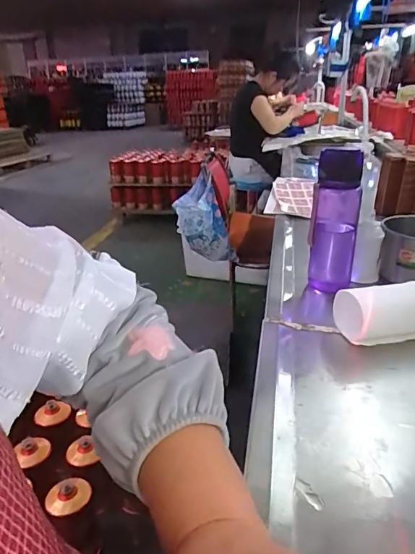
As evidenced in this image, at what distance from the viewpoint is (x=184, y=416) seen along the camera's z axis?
0.28 meters

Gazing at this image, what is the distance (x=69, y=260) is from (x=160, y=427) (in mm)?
130

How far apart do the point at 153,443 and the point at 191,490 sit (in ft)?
0.13

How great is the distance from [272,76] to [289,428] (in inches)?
91.93

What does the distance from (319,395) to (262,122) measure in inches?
89.87

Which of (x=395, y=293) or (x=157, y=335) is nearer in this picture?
(x=157, y=335)

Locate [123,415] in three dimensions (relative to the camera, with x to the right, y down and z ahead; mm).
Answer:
(-53, 87, 272)

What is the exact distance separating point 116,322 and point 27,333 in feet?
0.24

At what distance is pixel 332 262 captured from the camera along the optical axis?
0.72 meters

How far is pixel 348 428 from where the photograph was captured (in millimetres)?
432

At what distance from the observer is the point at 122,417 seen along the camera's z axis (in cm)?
27.1

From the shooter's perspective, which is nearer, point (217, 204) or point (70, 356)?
point (70, 356)

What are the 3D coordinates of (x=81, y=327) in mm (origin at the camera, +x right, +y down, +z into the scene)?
(-86, 34, 293)

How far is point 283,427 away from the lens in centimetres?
43.0

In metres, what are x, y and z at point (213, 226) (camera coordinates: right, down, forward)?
(0.021, -0.175, 1.480)

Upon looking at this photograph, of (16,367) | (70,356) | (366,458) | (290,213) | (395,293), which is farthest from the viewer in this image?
(290,213)

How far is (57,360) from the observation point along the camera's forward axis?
11.32 inches

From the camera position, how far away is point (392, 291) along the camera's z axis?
60.9 centimetres

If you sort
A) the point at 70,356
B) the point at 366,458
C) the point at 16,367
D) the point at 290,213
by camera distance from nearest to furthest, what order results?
the point at 16,367 → the point at 70,356 → the point at 366,458 → the point at 290,213

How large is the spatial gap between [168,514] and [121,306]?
144 mm

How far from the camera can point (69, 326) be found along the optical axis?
0.29 metres

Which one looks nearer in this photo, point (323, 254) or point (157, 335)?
point (157, 335)

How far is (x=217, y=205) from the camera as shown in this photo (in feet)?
4.99
